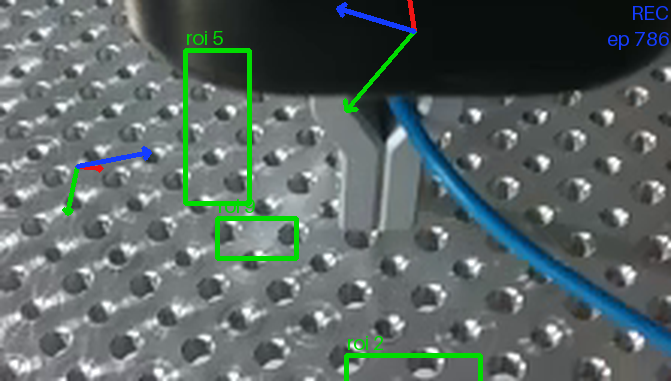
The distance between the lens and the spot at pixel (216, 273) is 0.26m.
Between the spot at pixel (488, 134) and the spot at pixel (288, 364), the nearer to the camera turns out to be the spot at pixel (288, 364).
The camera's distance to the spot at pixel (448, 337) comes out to 0.24m.
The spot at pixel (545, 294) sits 0.25m from the camera.
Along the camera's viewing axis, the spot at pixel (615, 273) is 0.25m out.
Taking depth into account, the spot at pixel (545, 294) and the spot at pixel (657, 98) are 0.08m apart.
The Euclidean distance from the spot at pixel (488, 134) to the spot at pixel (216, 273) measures 0.09m.
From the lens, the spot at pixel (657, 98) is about 0.29m away.
